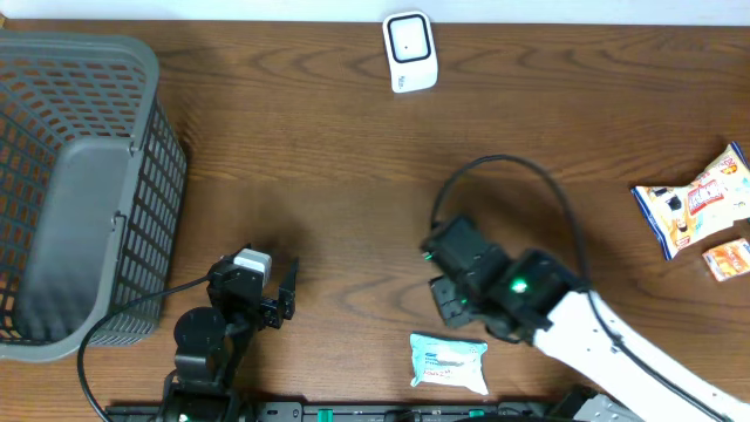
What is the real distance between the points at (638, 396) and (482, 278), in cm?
17.6
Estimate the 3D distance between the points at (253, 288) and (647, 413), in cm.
47.7
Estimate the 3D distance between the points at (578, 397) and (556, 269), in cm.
29.1
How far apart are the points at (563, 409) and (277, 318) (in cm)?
39.9
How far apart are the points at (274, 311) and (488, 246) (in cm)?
30.8
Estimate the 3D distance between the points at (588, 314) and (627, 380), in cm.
6.1
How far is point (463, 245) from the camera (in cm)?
55.8
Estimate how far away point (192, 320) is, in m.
0.613
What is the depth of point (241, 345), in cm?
68.6
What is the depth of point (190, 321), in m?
0.612
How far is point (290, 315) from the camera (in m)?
0.758
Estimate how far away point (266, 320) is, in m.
0.744
